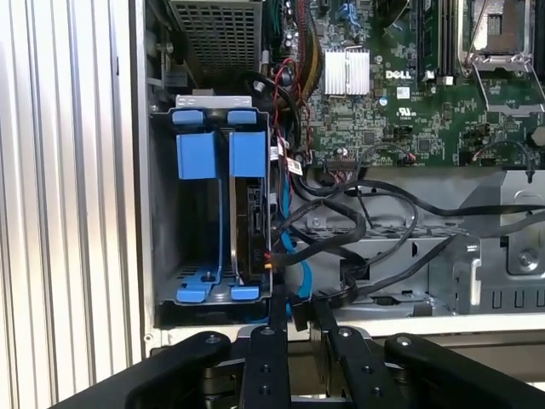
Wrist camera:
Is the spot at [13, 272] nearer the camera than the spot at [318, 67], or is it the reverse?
The spot at [318, 67]
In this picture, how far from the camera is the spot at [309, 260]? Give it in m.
0.262 metres
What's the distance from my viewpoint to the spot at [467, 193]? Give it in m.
0.363 metres
